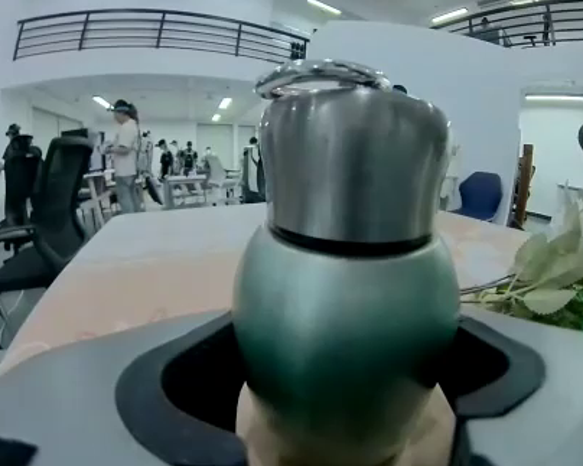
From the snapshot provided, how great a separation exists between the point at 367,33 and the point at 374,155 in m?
3.862

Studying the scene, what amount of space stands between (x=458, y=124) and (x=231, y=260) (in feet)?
8.436

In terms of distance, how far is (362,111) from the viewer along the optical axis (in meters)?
0.094

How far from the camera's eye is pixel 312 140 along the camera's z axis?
10.3 cm

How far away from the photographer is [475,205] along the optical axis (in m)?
1.709

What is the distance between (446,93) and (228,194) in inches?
141.31

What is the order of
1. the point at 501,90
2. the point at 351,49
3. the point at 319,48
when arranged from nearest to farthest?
the point at 501,90, the point at 351,49, the point at 319,48

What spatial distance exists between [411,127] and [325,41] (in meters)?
4.787

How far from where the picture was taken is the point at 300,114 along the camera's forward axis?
10.2 cm

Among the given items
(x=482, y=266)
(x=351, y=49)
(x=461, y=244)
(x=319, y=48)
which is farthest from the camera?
(x=319, y=48)

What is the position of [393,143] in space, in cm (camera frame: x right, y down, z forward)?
(4.9, -4.4, 9.3)

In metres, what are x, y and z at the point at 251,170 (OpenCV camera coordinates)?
(-0.709, -1.059, 3.727)

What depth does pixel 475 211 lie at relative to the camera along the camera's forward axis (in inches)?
66.44

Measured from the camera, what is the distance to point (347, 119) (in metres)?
0.096

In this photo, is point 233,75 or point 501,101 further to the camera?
point 233,75

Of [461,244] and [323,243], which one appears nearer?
[323,243]

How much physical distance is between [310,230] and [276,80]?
85 millimetres

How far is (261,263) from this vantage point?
0.120m

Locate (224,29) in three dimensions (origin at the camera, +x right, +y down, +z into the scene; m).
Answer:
(-1.520, -3.778, 3.166)

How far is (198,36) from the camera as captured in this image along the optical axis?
123.19 inches

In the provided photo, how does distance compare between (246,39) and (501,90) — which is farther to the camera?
(246,39)

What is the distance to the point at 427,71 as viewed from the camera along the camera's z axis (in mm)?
1766

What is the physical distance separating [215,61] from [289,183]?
186.51 inches
